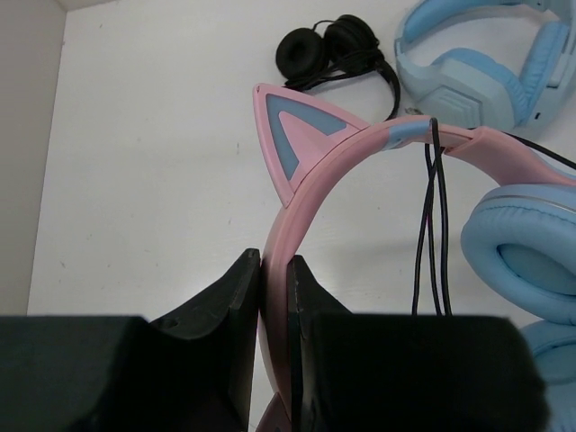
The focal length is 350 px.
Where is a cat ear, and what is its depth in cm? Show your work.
Pixel: (301, 126)
Opposite edges: (254, 90), (321, 159)
Size in the image = sqrt((321 - 254)**2 + (159 - 90)**2) = 96 px
Actual size ~ 3.9 cm
Distance = focal length * actual size / size in the image = 350 * 3.9 / 96 = 14.2 cm
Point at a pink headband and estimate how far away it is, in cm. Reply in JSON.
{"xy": [325, 157], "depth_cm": 14.2}
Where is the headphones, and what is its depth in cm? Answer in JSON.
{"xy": [518, 234], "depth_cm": 16.9}
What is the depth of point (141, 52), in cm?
55.6
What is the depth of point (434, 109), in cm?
39.4
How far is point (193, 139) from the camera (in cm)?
49.5
